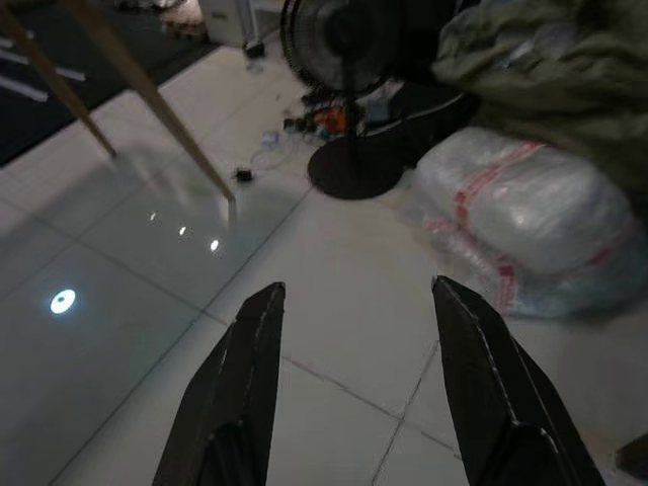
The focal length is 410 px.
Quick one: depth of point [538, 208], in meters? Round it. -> 0.83 m
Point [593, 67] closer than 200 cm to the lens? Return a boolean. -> true
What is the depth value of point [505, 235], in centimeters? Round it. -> 87 cm
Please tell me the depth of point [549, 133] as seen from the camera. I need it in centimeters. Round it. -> 91 cm
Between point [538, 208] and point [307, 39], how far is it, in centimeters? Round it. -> 67 cm
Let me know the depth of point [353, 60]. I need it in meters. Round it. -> 1.05 m
